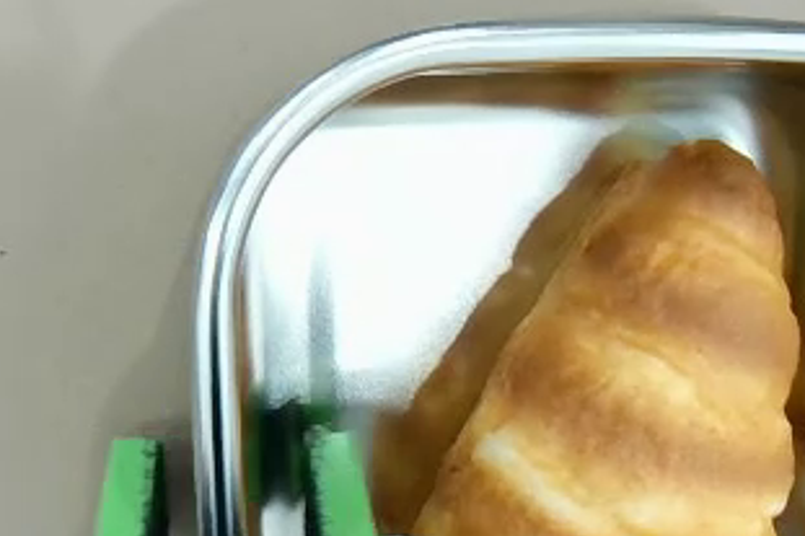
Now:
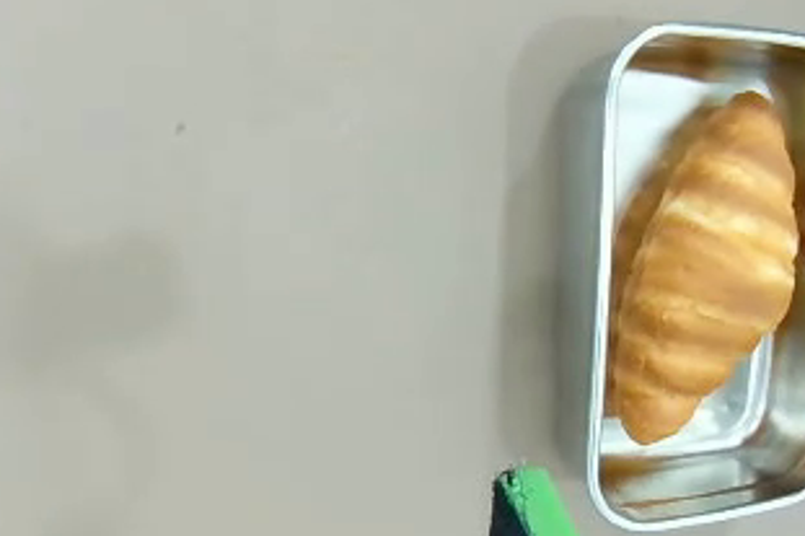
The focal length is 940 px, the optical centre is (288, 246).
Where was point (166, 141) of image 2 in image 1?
out of view
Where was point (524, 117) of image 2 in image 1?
[128, 238]
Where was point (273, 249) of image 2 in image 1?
out of view
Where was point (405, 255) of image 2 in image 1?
out of view
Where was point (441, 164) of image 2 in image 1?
out of view
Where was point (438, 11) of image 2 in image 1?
out of view
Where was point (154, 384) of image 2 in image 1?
out of view
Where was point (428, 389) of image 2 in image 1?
out of view
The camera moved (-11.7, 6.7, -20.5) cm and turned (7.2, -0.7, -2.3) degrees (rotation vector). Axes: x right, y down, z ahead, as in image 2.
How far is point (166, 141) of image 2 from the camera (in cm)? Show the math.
Same point in image 1: out of view, so can't triangulate
Depth ≈ 33.9 cm
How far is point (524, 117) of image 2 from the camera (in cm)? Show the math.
Same point in image 1: (128, 238)
Lens distortion: small
Corrected for the turn = (128, 238) rotated by (-7.2, 0.7, 2.3) degrees = (137, 350)
Disparity in x = 137 - 524 = -387 px
Pixels from centre = 137 - 288 = -151 px
Depth = (focal length · move right - pixels from centre · move ahead) / disparity = (940 · (-11.7) - (-151) · (-20.5)) / (-387) = (-10998 - 3095.5) / (-387) = -14093.5 / (-387) = 36.4 cm
